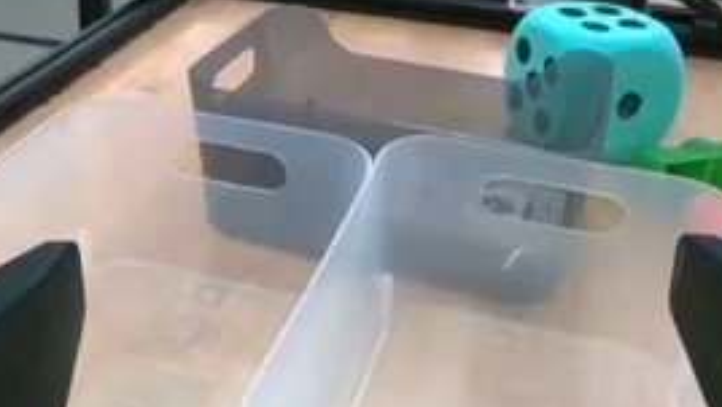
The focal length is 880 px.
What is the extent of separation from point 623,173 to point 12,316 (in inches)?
11.85

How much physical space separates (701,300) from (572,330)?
302mm

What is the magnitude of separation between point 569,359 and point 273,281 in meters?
0.135

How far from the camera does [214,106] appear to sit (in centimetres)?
42.0

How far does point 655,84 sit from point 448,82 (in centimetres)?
12.0

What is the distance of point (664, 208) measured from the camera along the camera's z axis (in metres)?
0.354

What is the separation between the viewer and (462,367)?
1.233ft

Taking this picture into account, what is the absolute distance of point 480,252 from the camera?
393 mm

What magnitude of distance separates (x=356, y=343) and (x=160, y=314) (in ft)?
0.302

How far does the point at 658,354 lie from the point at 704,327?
0.303 m

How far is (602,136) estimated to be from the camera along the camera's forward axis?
497 mm

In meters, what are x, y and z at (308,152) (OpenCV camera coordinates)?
(-0.023, -0.022, 0.369)

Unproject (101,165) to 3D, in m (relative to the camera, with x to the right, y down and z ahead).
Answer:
(-0.125, -0.018, 0.409)

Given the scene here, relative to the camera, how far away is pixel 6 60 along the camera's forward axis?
108.09 inches

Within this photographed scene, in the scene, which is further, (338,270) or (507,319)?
(507,319)

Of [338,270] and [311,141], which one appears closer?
[338,270]

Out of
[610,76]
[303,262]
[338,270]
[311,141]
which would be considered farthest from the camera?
[610,76]

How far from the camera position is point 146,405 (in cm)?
34.2

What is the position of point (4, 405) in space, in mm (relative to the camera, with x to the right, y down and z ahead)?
(-35, 19, 84)

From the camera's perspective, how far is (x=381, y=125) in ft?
1.665

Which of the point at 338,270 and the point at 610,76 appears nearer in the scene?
the point at 338,270

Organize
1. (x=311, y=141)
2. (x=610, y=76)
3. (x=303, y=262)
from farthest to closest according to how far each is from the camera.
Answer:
(x=610, y=76) > (x=303, y=262) > (x=311, y=141)

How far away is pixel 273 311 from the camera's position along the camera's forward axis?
0.398 metres
